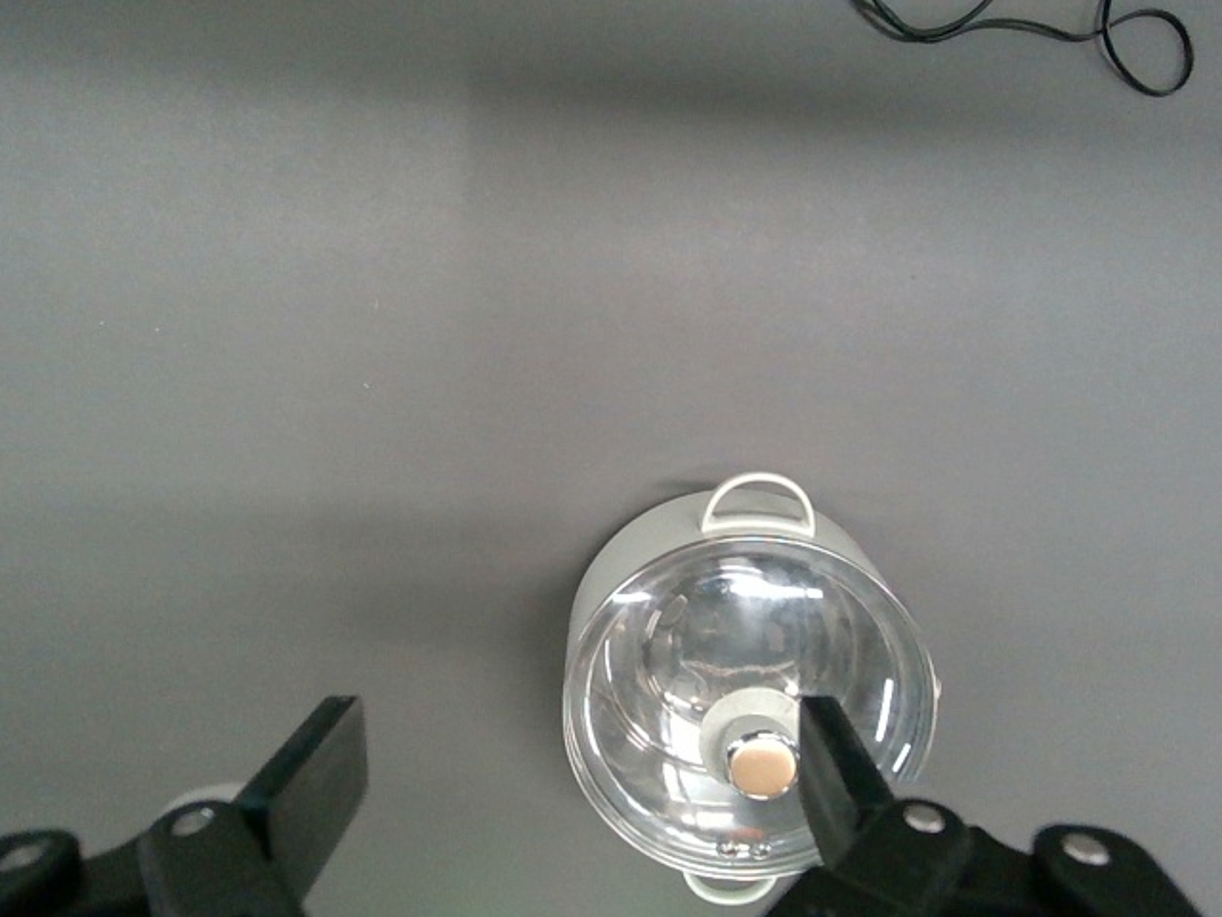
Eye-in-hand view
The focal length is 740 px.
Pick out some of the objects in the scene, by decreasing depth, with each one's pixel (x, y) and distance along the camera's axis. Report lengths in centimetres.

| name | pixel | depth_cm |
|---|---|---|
| white round object | [228, 791] | 62.9 |
| glass pot lid | [684, 684] | 58.0 |
| white round object | [745, 713] | 43.1 |

